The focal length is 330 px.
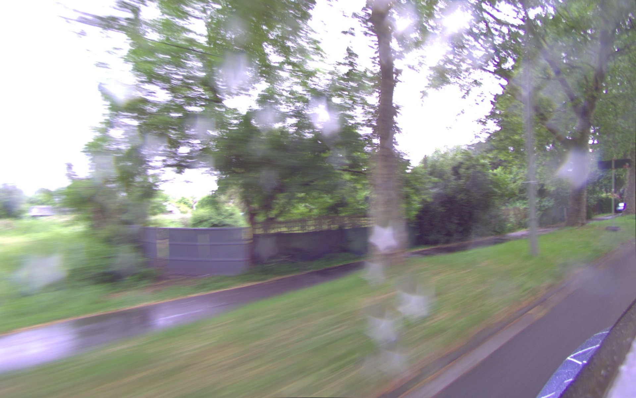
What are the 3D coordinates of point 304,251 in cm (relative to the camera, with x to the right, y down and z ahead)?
(-37, 224, 1364)

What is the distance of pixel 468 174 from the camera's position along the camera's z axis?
17.1 metres

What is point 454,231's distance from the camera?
19.1 metres

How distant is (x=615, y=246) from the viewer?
930 centimetres

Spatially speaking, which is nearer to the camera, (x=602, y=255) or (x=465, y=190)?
(x=602, y=255)

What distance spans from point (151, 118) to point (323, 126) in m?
5.73

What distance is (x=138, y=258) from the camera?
12.8 metres

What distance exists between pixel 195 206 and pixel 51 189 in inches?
2573

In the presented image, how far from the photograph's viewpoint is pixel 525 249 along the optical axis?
26.1ft

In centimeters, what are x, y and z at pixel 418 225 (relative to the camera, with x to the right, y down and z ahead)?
(587, 161, 1848)

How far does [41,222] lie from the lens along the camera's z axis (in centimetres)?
3006

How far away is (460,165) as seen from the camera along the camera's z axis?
60.1 ft

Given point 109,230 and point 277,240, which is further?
point 109,230

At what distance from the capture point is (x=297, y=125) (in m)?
12.0

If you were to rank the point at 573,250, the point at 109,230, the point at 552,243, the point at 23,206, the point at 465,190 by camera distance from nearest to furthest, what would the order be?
1. the point at 573,250
2. the point at 552,243
3. the point at 109,230
4. the point at 465,190
5. the point at 23,206

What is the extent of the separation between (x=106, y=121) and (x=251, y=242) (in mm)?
6673

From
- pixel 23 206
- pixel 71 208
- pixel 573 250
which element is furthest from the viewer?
pixel 23 206

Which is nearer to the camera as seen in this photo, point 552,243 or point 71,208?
point 552,243

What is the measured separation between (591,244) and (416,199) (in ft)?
30.3

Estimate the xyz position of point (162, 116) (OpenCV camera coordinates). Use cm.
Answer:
(-526, -264, 1142)

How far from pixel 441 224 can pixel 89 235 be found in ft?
59.0

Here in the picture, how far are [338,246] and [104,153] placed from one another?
977cm

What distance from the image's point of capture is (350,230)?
15.4 m
